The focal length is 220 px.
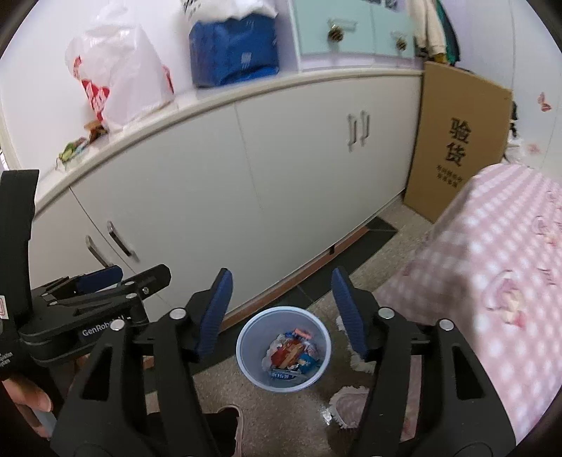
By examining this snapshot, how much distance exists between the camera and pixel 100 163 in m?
0.285

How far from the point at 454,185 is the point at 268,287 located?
99.5 centimetres

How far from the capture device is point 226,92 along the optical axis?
1.281 feet

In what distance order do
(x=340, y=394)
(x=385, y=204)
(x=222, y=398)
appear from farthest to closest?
1. (x=385, y=204)
2. (x=222, y=398)
3. (x=340, y=394)

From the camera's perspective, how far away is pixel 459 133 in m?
0.663

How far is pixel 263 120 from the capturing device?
445mm

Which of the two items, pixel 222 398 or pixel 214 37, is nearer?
pixel 214 37

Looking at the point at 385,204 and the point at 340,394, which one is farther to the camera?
the point at 385,204

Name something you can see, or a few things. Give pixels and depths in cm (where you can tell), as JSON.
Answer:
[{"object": "pink checked bed cover", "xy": [492, 267]}, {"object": "blue pack", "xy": [232, 49], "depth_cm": 43.1}]

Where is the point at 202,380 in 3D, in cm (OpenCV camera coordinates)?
(-30.9, 63.2, 62.1)

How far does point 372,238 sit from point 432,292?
0.909 m

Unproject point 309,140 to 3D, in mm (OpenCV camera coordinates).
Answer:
(74, -204, 552)

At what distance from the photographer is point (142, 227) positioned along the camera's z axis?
0.403 meters

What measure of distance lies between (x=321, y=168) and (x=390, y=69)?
48.7cm

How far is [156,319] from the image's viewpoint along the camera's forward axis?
0.557 metres

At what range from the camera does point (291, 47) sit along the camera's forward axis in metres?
0.490

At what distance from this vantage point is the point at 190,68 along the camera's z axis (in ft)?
1.919

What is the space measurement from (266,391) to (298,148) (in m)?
0.798
